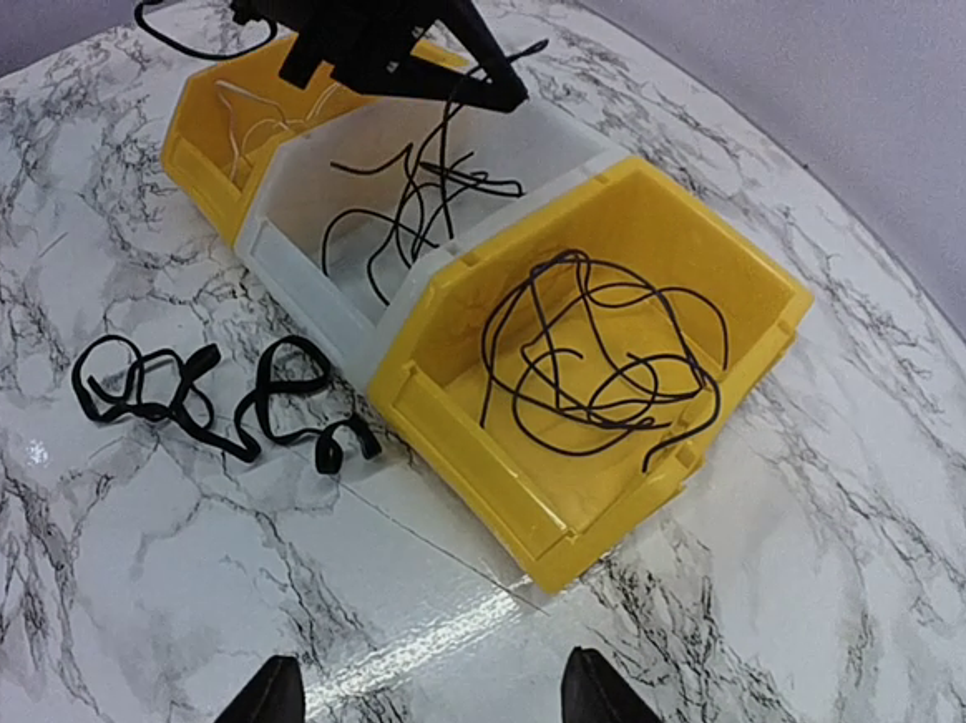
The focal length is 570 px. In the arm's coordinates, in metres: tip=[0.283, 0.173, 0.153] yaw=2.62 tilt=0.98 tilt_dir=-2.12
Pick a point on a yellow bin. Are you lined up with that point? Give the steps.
Yellow bin: pixel (500, 463)
Spot straight below the gripper: (421, 690)
Gap right in the image ~ 0.030 m
Gap up in the image ~ 0.085 m
Image right, in the arm's axes = (cos(yaw), sin(yaw)) = (cos(2.62), sin(2.62)) = (-0.867, 0.498)
Image up, in the arm's axes = (-sin(yaw), cos(yaw)) = (-0.498, -0.867)
Move = gap right * image right + gap up * image up = 0.030 * (-0.867, 0.498) + 0.085 * (-0.498, -0.867) = (-0.068, -0.059) m
Goal = tip + move = (0.283, 0.173) + (-0.068, -0.059) = (0.215, 0.114) m
Length of the move = sqrt((-0.068)**2 + (-0.059)**2) = 0.090 m
Lined up (within 0.02 m)? 0.090 >= 0.02, so no
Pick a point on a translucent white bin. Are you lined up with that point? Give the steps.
Translucent white bin: pixel (536, 145)
Spot straight below the gripper: (421, 690)
Gap right in the image ~ 0.066 m
Gap up in the image ~ 0.274 m
Image right, in the arm's axes = (cos(yaw), sin(yaw)) = (cos(2.62), sin(2.62)) = (-0.867, 0.498)
Image up, in the arm's axes = (-sin(yaw), cos(yaw)) = (-0.498, -0.867)
Move = gap right * image right + gap up * image up = 0.066 * (-0.867, 0.498) + 0.274 * (-0.498, -0.867) = (-0.194, -0.205) m
Goal = tip + move = (0.283, 0.173) + (-0.194, -0.205) = (0.089, -0.032) m
Length of the move = sqrt((-0.194)**2 + (-0.205)**2) = 0.282 m
Lined up (within 0.02 m)? 0.282 >= 0.02, so no
